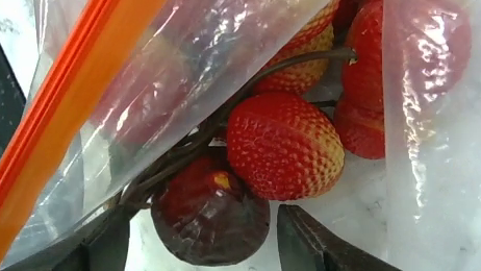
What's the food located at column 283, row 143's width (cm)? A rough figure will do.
~4 cm
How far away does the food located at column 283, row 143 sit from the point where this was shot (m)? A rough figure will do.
~0.14 m
